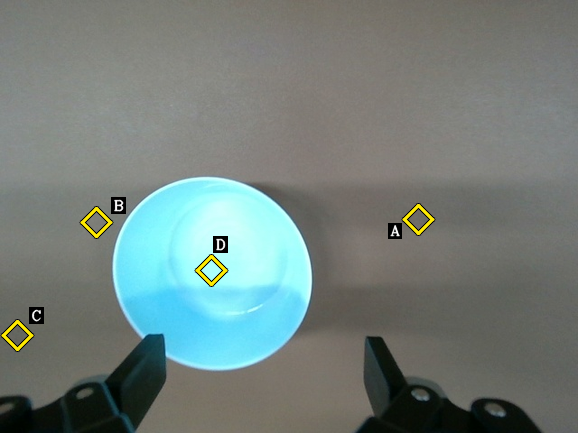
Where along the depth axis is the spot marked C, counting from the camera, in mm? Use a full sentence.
Relative to the camera, the spot marked C sits at a depth of 268 mm.

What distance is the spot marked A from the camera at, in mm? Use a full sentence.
From where the picture was taken, the spot marked A is about 239 mm away.

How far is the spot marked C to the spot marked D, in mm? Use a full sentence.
Between the spot marked C and the spot marked D, the distance is 166 mm.

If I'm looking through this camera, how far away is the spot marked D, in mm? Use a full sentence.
The scene depth at the spot marked D is 248 mm.

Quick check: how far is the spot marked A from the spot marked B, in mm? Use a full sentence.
Going straight from the spot marked A to the spot marked B covers 228 mm.

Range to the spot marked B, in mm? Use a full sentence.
The z-distance from the camera to the spot marked B is 250 mm.

